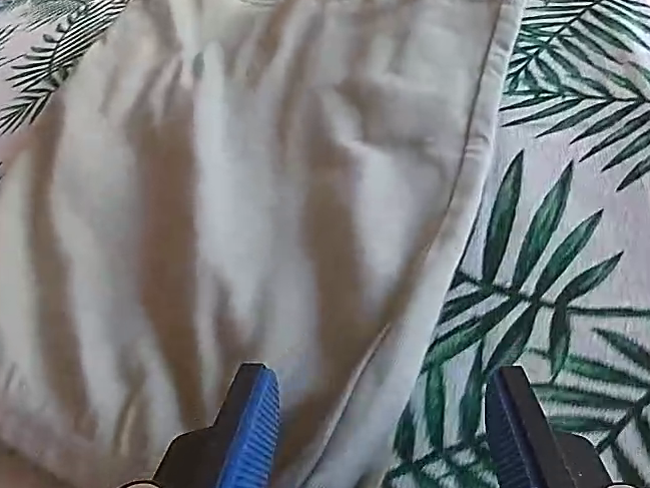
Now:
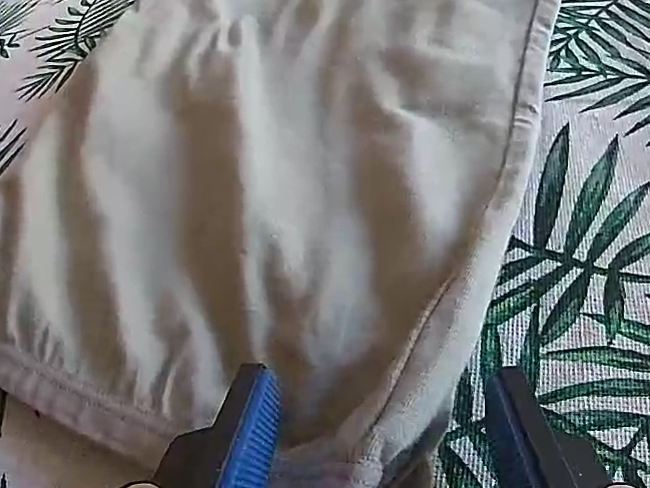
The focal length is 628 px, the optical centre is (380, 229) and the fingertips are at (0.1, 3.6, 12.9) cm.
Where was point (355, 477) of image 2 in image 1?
out of view
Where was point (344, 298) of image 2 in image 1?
[289, 343]
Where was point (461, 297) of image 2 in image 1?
[397, 344]
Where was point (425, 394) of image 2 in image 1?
[359, 443]
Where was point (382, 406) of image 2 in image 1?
[318, 456]
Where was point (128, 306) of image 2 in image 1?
[90, 348]
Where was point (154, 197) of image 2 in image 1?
[117, 238]
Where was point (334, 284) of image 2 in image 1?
[280, 328]
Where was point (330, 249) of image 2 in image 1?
[278, 291]
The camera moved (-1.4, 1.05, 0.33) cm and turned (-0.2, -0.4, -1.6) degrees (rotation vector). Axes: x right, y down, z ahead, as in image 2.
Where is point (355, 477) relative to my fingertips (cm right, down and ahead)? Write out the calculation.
In image 1: out of view, so can't triangulate
Estimated depth ≈ 12.2 cm
Right of the camera ≈ -0.5 cm
Down from the camera ≈ 5.1 cm
From the fingertips = (right, down, depth) - fingertips = (-0.5, 5.1, 12.2) - (0.1, 3.6, 12.9) = (-0.6, 1.5, -0.7) cm
Between the fingers? maybe
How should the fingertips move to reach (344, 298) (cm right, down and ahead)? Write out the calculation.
In image 1: (289, 343)
Lens distortion: small
Without the rotation = (289, 343) rotated by (0.2, 0.4, 1.6) degrees = (290, 338)
Parallax in x = 290 - 344 = -54 px
Pixels from centre = 290 - 380 = -90 px
Depth = (focal length · move right - pixels from centre · move ahead) / parallax = (628 · (-1.4) - (-90) · 0.33) / (-54) = (-879.2 - (-29.7)) / (-54) = -849.5 / (-54) = 15.7 cm
Right of the camera = (x - centre x) · depth / focal length = (344 - 380) · 15.7 / 628 = -0.9 cm
Down from the camera = (y - centre y) · depth / focal length = (298 - 229) · 15.7 / 628 = 1.7 cm
From the fingertips = (right, down, depth) - fingertips = (-0.9, 1.7, 15.7) - (0.1, 3.6, 12.9) = (-1.0, -1.9, 2.8) cm
Between the fingers? no
